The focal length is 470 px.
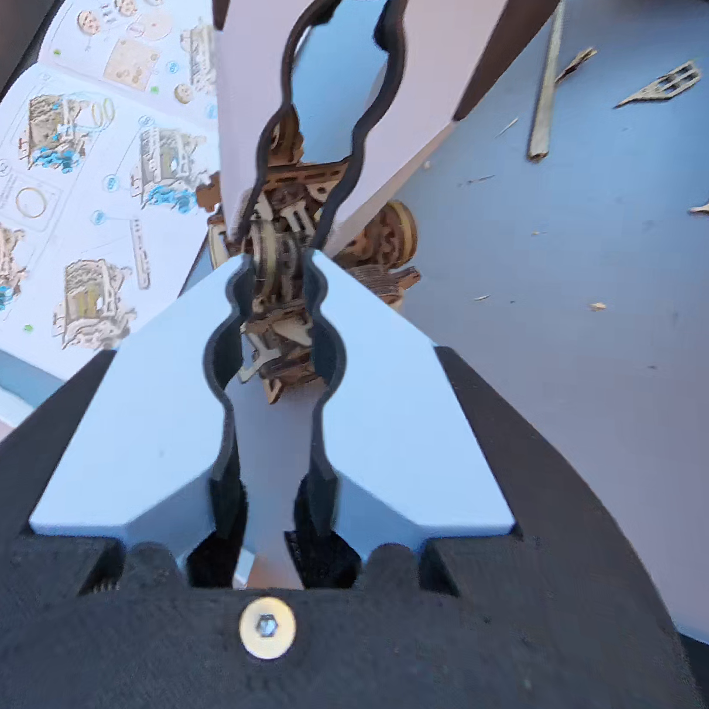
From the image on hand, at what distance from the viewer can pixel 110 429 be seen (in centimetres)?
7.4

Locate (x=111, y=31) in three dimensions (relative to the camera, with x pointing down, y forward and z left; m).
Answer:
(-0.188, 0.236, 0.142)

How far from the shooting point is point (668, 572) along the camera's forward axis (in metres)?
0.248

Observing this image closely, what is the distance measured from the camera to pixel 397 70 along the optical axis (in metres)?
0.126

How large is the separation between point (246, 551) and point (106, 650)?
7.41 inches

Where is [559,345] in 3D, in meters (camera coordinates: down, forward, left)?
(-0.007, 0.254, -0.098)

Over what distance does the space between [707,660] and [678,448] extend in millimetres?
83

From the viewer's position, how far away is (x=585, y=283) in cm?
25.8

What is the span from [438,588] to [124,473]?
46 millimetres

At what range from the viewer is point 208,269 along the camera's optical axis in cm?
23.7

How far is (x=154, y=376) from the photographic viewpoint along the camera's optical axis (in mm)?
85

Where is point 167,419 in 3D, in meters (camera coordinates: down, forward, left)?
(0.011, 0.077, 0.032)

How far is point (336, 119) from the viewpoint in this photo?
252 mm

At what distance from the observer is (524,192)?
259 millimetres

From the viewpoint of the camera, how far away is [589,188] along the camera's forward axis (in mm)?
263
